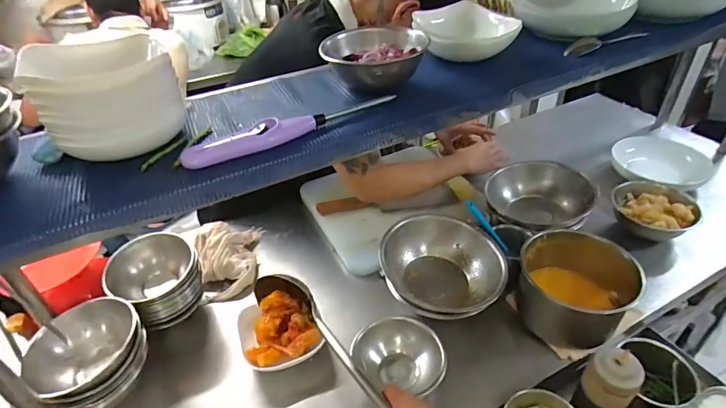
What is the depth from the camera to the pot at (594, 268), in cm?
76.6
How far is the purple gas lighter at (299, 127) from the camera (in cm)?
54.2
